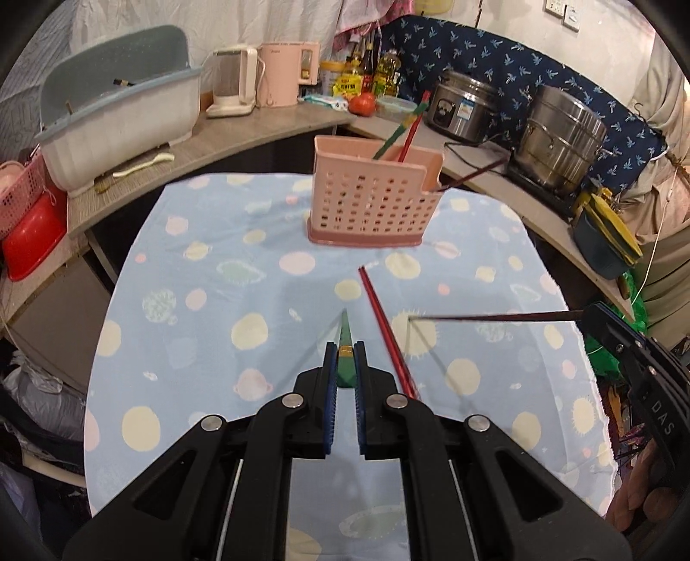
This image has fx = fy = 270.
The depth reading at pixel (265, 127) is 55.7 cm.
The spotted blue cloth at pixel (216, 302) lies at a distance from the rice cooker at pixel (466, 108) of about 94.9 cm.
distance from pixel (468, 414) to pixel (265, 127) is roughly 70.1 cm
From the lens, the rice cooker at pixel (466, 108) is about 71.3 cm away.
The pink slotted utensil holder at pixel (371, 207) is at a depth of 34.9 cm.
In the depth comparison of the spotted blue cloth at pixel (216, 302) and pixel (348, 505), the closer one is pixel (348, 505).
